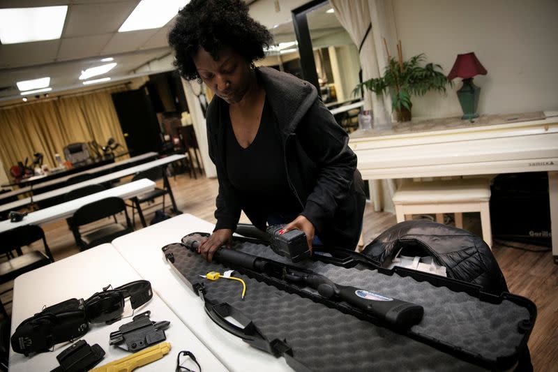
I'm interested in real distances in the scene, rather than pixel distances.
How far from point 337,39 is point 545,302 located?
157 inches

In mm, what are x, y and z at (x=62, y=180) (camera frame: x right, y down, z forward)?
(-3940, -102, 6367)

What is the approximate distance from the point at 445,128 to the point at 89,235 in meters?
3.34

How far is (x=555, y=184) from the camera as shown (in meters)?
2.14

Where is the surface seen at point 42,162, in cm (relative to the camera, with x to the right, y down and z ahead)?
(-677, -68, 1003)

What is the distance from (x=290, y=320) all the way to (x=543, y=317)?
167cm

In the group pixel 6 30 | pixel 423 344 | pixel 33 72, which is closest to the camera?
pixel 423 344

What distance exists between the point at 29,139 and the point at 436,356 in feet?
39.7

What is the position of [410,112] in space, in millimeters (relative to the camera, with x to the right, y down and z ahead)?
(1215, -677, 3234)

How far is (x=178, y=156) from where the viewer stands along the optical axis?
5.47 meters

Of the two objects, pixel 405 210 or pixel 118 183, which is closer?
pixel 405 210

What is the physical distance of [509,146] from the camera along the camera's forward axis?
2.26 metres

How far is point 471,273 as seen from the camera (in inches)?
42.9

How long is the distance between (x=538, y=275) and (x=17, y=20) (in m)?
4.96

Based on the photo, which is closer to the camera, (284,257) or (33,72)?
(284,257)

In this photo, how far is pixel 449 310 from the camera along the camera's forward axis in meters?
0.79

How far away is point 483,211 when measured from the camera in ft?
7.63

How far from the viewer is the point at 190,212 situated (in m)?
5.32

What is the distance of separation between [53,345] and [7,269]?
258 cm

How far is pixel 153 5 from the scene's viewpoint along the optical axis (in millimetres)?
4070

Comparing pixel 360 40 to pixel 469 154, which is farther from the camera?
pixel 360 40

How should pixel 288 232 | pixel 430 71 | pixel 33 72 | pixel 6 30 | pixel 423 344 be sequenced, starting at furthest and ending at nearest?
pixel 33 72 → pixel 6 30 → pixel 430 71 → pixel 288 232 → pixel 423 344

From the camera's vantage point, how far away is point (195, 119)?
7.22m
